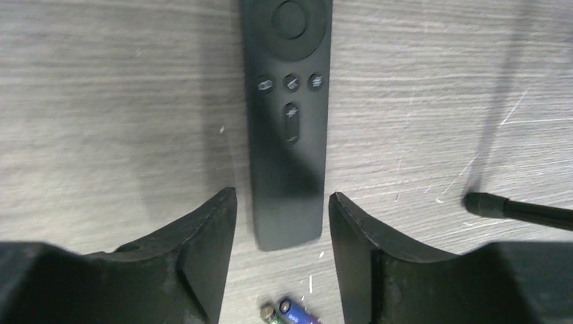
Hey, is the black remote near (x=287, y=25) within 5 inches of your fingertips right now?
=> Yes
